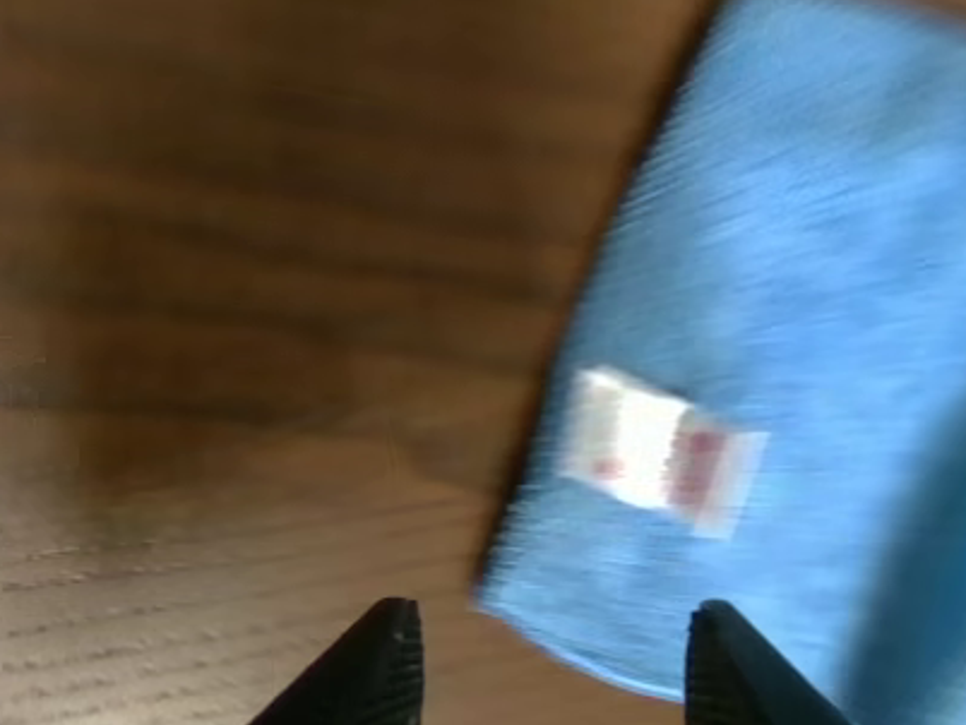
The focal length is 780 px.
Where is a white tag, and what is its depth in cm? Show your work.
Position in the image: (650, 452)
Edges: (631, 505), (677, 400)
Apparent span = √((677 − 631)² + (505 − 400)²) = 115 px
Physical span ≈ 2.3 cm
Distance = focal length × physical span ÷ apparent span = 780 × 2.3 ÷ 115 = 15.6 cm
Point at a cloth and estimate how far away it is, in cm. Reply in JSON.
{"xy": [955, 265], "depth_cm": 17.2}
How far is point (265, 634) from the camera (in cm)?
12.8
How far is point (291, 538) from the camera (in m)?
0.13
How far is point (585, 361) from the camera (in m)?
0.15
